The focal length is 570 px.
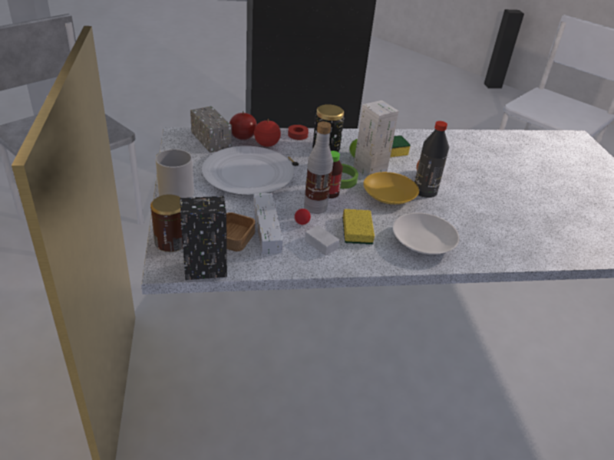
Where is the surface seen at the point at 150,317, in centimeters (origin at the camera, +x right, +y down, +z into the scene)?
(-60.5, 33.6, 221.1)

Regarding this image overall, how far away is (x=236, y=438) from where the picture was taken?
1.830 metres

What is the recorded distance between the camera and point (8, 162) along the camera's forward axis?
8.026 ft

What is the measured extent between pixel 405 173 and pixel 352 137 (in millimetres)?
236

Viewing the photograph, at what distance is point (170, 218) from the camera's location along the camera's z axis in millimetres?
1208

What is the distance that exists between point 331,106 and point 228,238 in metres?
0.567

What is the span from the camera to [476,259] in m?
1.332

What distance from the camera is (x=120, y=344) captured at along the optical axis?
73.66 inches

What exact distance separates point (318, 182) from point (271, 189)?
0.155 meters

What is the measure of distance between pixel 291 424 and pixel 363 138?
0.972 metres

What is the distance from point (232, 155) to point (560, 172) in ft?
3.147

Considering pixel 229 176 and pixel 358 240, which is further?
pixel 229 176

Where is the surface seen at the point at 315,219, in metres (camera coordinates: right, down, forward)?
(0.020, -0.025, 1.407)

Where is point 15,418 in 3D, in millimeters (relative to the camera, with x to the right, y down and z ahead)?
(-927, 600, 1826)

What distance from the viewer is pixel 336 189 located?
147.4 cm

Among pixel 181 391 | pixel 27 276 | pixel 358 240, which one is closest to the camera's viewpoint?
pixel 358 240

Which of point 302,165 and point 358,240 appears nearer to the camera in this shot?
point 358,240

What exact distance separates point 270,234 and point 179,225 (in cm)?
20.1

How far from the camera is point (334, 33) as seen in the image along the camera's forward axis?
7.676ft

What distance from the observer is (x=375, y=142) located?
150.7 cm

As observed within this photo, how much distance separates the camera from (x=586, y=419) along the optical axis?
78.34 inches

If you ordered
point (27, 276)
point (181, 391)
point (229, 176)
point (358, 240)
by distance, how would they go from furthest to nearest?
point (27, 276), point (181, 391), point (229, 176), point (358, 240)
